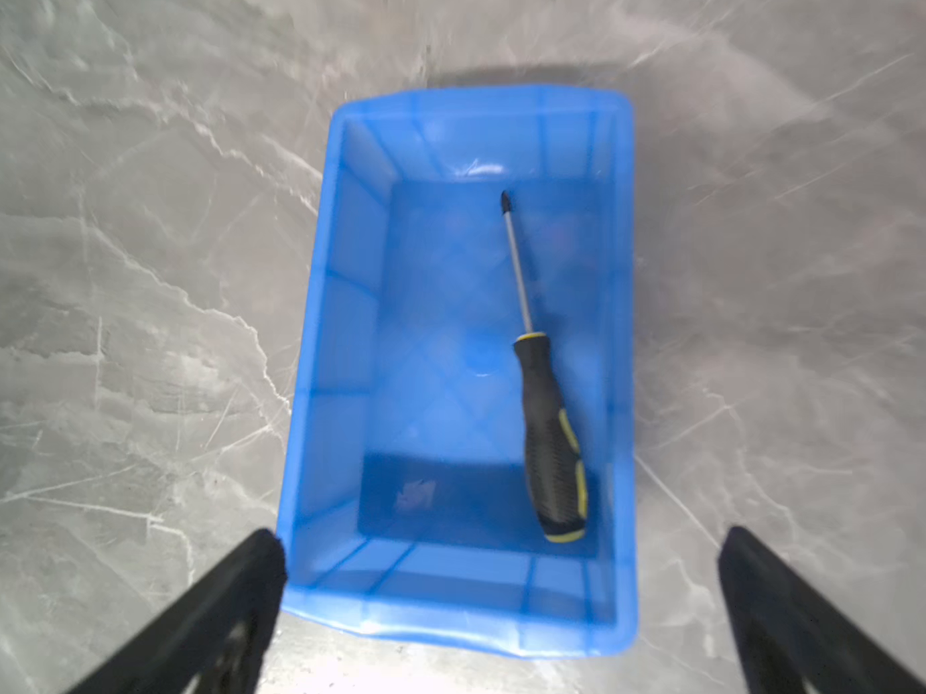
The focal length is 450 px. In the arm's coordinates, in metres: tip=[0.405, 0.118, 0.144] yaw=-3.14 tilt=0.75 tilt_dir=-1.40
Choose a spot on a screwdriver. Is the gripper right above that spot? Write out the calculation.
Screwdriver: pixel (553, 456)
Spot straight below the gripper: (521, 481)
Error right in the image ≈ 0.015 m
Error up in the image ≈ 0.012 m
Image right, in the arm's axes = (cos(yaw), sin(yaw)) = (cos(-3.14), sin(-3.14)) = (-1.000, -0.002)
Image up, in the arm's axes = (-sin(yaw), cos(yaw)) = (0.002, -1.000)
Move = error right × image right + error up × image up = 0.015 × (-1.000, -0.002) + 0.012 × (0.002, -1.000) = (-0.015, -0.012) m
New position = tip + move = (0.405, 0.118) + (-0.015, -0.012) = (0.390, 0.106) m
Distance to move = √((-0.015)² + (-0.012)²) = 0.019 m
Lined up (within 0.02 m)? 0.019 < 0.02, so yes
